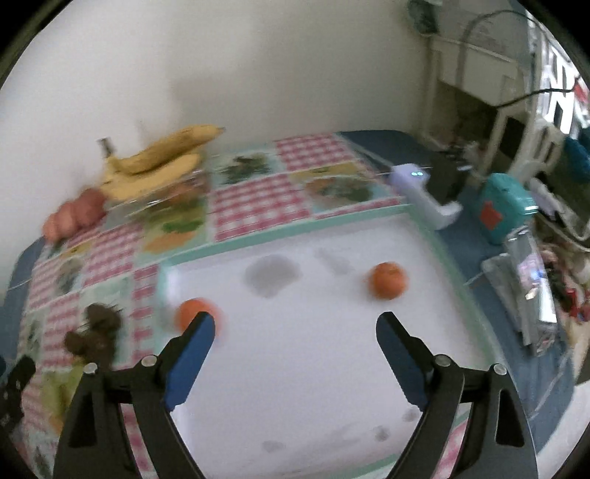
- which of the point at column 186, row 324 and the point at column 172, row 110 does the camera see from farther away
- The point at column 172, row 110.
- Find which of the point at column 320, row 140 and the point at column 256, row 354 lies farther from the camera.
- The point at column 320, row 140.
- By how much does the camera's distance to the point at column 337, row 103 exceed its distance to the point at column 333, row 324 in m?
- 0.193 m.
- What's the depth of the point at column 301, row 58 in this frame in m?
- 0.305 m.
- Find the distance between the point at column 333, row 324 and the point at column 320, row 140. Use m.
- 0.355 m.
